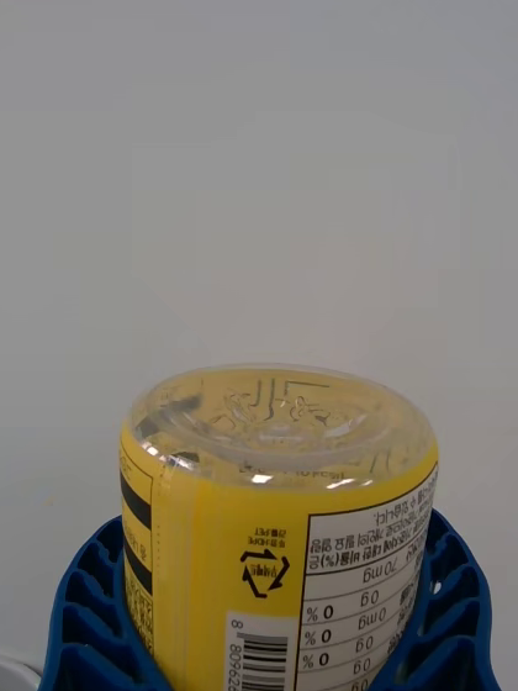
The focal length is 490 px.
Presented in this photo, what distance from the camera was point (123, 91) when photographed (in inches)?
9.08

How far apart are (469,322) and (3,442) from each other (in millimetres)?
252

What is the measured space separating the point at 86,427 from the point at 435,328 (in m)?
0.181

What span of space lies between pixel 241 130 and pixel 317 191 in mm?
46

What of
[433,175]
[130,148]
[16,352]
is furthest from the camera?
[16,352]

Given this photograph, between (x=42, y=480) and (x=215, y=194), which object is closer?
(x=215, y=194)

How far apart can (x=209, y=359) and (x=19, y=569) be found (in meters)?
0.181

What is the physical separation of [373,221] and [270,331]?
69mm

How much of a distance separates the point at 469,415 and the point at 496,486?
36 mm

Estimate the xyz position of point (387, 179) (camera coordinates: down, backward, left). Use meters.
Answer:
(-0.074, -0.216, -0.058)

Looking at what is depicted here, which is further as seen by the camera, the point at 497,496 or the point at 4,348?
the point at 4,348

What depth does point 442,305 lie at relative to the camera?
0.711 feet

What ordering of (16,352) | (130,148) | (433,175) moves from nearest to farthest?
1. (433,175)
2. (130,148)
3. (16,352)

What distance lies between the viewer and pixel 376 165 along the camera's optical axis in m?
0.216

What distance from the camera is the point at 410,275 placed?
218 mm

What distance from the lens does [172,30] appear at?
0.224 m

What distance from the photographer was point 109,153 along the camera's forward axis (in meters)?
0.235

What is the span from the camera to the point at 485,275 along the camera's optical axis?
21.3cm

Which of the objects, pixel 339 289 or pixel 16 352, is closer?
pixel 339 289

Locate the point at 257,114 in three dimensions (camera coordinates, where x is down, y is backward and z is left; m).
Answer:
(-0.106, -0.222, 0.001)

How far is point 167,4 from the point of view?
0.223m

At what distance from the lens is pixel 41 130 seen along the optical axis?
0.785 ft

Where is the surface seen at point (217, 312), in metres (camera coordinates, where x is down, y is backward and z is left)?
(-0.016, -0.234, 0.020)
